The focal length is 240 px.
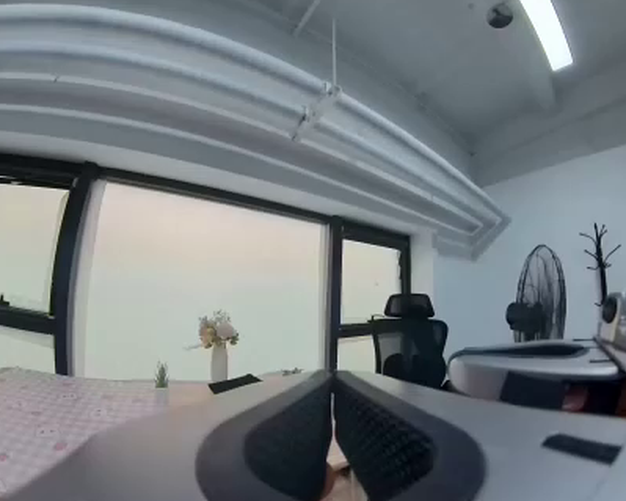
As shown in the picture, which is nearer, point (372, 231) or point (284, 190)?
point (284, 190)

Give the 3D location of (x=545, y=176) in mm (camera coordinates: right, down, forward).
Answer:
(2552, -839, 1872)

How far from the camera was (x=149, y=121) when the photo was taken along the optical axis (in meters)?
1.024

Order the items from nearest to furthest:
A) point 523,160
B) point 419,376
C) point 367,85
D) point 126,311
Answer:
point 126,311
point 419,376
point 367,85
point 523,160

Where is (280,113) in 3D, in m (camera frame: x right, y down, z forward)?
(-0.168, -0.667, 1.066)

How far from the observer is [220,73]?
880 mm

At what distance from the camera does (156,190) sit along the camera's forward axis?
1.312 meters

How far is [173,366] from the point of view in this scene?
1.220 meters

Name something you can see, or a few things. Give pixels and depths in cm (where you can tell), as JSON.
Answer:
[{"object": "cloth", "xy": [3, 416]}, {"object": "vase", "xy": [220, 365], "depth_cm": 92.2}, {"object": "window", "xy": [209, 285]}]

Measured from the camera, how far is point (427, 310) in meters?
1.494

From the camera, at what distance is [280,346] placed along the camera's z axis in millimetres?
1572

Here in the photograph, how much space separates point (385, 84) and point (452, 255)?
1.932 m

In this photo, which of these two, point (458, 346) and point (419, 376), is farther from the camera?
point (458, 346)

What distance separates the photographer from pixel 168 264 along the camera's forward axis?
1.311 meters

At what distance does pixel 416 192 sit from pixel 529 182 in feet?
5.383

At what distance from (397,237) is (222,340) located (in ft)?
5.987

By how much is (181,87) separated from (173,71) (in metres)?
0.079

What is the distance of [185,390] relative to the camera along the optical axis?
834mm
